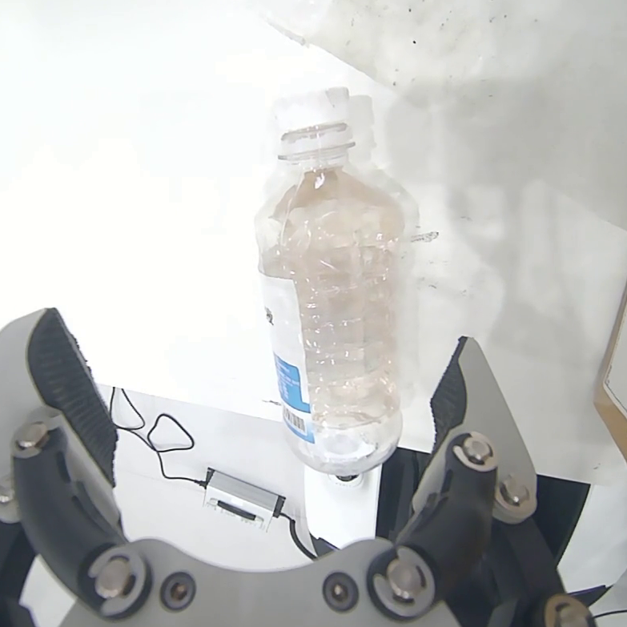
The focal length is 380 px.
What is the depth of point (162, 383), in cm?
30.3
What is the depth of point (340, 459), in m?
0.196
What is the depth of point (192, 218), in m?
0.225
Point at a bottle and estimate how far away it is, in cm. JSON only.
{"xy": [329, 234], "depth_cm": 15.4}
